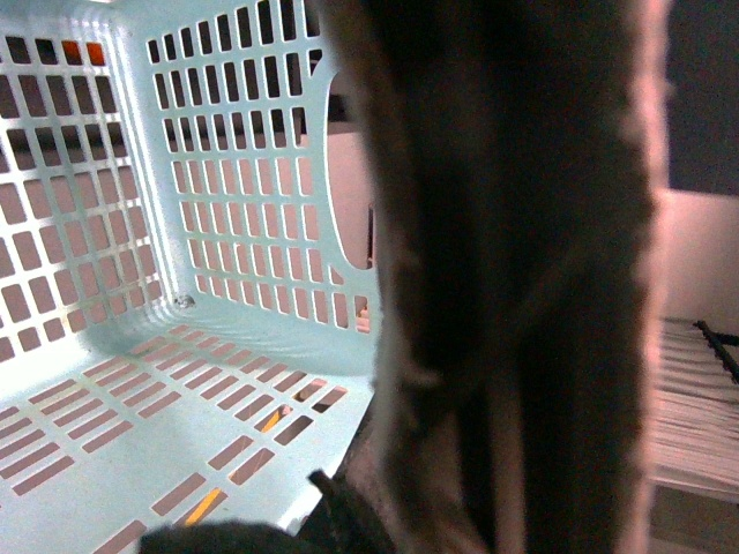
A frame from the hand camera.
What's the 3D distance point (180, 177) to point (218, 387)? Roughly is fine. 0.16 m
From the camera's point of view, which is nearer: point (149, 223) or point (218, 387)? point (218, 387)
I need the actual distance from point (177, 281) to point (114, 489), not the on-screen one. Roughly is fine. 0.18 m
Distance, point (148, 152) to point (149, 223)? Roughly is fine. 0.05 m
